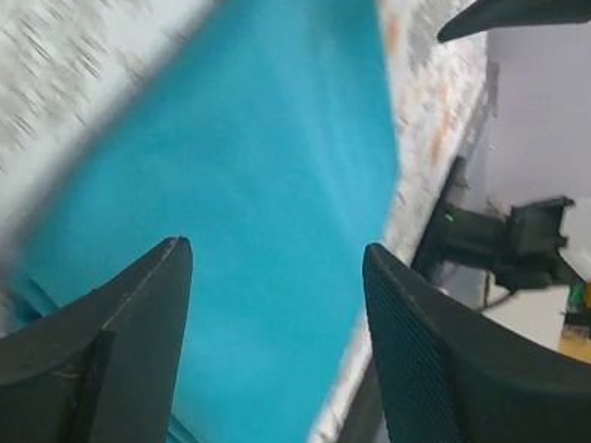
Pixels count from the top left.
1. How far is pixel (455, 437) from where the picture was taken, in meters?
0.074 meters.
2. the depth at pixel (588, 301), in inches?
120.4 inches.
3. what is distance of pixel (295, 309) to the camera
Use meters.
0.312 meters.
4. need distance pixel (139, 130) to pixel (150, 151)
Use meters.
0.009 meters.
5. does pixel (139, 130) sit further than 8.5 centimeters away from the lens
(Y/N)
Y.
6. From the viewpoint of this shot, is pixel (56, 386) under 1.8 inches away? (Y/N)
N.
